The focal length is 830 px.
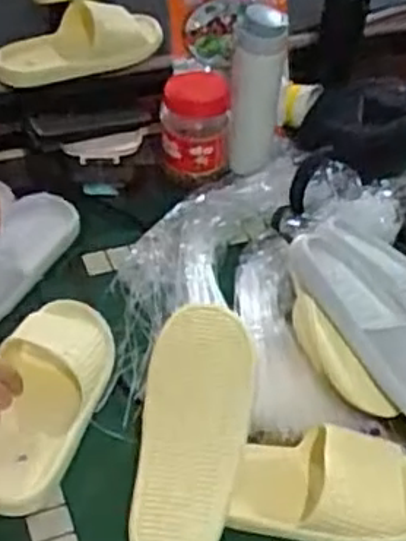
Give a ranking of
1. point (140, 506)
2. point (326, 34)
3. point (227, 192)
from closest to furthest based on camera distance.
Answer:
point (140, 506)
point (227, 192)
point (326, 34)

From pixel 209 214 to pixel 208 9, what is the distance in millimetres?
328

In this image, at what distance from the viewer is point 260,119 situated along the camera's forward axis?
1.129 m

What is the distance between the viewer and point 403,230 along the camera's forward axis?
3.364ft

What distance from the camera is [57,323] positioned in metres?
0.838

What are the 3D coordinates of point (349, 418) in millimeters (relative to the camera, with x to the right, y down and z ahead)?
(142, 144, 815)

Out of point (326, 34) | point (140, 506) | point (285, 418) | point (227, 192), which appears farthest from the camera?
point (326, 34)

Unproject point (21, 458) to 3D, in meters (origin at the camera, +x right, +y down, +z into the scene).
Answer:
(-0.169, 0.174, 0.765)

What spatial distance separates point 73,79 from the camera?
42.64 inches

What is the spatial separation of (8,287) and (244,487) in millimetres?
344

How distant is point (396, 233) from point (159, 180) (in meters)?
0.315

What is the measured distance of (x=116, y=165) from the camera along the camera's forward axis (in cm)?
110.3

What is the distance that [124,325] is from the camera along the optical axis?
927 mm

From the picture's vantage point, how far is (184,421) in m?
0.783

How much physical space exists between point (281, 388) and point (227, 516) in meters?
0.152

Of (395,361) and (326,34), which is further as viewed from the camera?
(326,34)

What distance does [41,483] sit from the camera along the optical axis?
0.741 metres

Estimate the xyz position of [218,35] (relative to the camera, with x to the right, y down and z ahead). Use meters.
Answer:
(0.020, -0.320, 1.149)

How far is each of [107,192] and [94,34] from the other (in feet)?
0.690

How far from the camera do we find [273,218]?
1.023m

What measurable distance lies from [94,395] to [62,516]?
118 mm

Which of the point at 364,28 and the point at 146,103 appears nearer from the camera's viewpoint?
the point at 146,103

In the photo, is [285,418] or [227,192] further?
[227,192]
